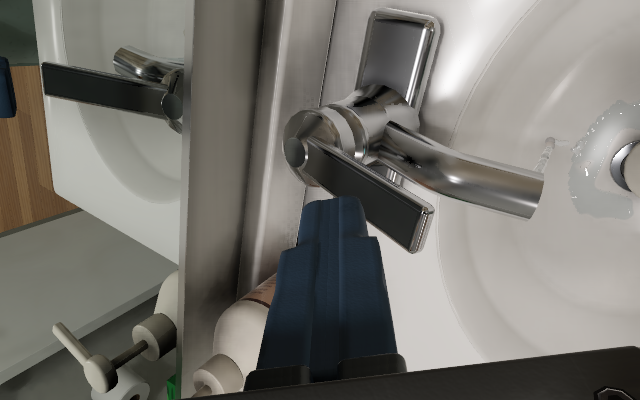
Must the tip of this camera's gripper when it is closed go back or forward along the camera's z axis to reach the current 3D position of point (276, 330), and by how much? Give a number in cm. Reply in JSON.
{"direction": "back", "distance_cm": 6.1}

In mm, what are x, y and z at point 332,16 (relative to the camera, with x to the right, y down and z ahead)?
(9, -130, 306)

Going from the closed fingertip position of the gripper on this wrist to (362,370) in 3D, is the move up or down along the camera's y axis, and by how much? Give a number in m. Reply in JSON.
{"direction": "down", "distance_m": 0.019}

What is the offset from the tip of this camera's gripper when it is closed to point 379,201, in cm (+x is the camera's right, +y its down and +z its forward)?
(1.9, -1.1, 2.9)

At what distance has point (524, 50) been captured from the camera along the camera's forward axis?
286 mm

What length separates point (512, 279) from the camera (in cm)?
36.9

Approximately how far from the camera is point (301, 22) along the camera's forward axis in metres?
0.277

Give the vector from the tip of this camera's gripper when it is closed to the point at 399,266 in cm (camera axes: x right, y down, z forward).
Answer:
(5.7, 4.2, 19.2)

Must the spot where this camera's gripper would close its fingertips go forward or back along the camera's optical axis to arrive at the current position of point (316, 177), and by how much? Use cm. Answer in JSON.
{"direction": "forward", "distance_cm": 6.4}

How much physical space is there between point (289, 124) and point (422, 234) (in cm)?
10.3

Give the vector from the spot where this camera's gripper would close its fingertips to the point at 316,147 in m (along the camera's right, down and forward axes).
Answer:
(-0.008, -0.038, 0.061)

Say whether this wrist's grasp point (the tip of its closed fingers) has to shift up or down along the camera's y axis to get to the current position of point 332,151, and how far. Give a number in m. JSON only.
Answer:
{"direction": "up", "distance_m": 0.035}

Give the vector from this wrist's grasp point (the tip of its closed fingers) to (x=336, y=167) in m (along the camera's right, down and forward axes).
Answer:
(0.001, -0.027, 0.050)

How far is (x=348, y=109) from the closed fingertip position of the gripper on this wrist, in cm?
10.9

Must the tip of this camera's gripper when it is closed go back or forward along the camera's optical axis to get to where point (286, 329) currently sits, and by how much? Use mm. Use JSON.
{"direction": "back", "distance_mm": 62}

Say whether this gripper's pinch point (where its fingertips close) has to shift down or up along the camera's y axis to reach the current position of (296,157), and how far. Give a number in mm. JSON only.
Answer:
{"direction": "up", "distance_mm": 34}

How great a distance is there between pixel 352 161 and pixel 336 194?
0.062 ft

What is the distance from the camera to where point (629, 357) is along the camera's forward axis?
58mm

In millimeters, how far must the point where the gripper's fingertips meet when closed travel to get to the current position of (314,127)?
85

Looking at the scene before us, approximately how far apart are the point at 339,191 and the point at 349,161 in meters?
0.016
